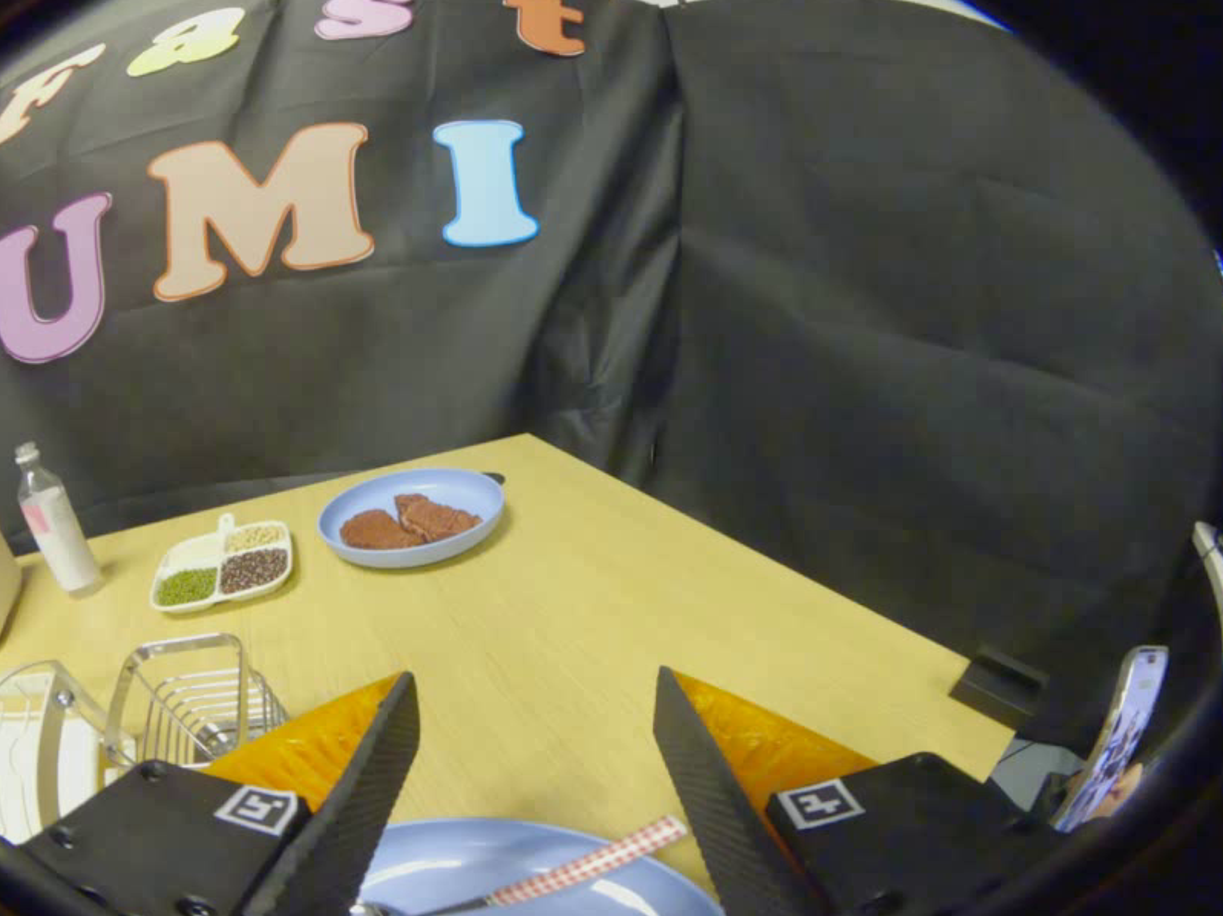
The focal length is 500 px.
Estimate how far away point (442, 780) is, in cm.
25.0
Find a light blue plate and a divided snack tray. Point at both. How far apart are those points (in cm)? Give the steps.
Light blue plate: at (463, 489), depth ≈ 62.8 cm
Divided snack tray: at (204, 550), depth ≈ 48.6 cm
Difference in the image plane ≈ 30.6 cm
Depth difference = 62.8 - 48.6 = 14.2 cm
Total distance = √(difference in the image plane² + depth difference²) = √(30.6² + 14.2²) = 33.7 cm
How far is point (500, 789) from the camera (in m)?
0.245
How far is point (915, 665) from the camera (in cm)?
27.0
